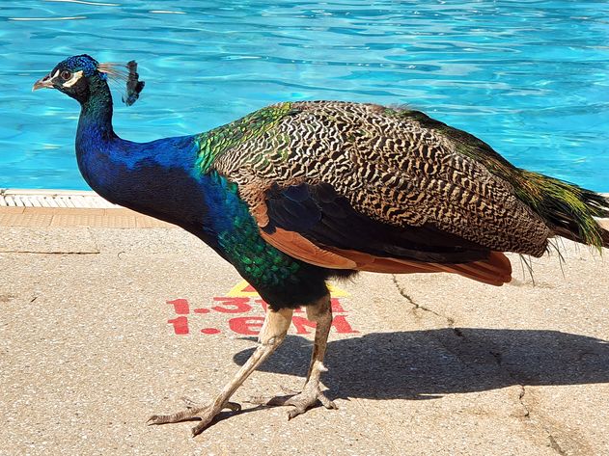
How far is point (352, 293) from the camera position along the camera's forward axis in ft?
17.8

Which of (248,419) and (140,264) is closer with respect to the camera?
(248,419)

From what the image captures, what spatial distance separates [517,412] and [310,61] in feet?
35.4

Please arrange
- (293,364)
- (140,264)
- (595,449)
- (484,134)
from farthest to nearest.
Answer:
(484,134), (140,264), (293,364), (595,449)

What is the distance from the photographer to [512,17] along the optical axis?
687 inches

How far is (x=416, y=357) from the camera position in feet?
15.3

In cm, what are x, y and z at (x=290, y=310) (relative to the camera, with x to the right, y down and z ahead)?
(-5, 31, 413)

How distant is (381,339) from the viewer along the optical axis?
4.84m

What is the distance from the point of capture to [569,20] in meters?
17.2

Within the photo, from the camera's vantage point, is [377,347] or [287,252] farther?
[377,347]

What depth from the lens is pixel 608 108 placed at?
1277cm

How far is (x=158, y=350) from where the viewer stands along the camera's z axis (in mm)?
4580

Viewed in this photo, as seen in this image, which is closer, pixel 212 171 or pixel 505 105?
pixel 212 171

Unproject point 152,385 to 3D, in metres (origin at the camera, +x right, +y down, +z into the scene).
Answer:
(-0.58, 0.61, 4.25)

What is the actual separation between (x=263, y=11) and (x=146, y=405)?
14.1 metres

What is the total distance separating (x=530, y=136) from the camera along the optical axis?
471 inches

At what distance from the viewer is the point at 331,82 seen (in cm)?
1342

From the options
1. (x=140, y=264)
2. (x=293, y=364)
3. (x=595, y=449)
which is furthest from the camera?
(x=140, y=264)

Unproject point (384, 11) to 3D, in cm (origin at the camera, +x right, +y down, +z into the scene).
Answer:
(129, -349, 1762)

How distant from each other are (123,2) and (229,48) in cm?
346

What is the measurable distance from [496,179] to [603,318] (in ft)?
4.29

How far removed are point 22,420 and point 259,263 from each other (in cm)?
99

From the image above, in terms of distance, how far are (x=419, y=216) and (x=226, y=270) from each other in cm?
193
